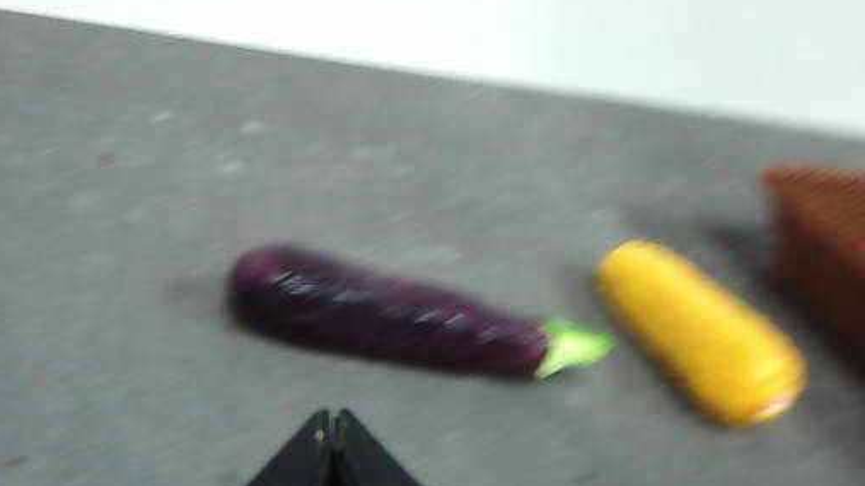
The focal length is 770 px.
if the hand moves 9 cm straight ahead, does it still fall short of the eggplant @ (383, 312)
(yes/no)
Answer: yes
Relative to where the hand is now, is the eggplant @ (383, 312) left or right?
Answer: right
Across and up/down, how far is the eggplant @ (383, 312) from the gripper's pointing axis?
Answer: 2.3 cm to the right, then 6.2 cm down
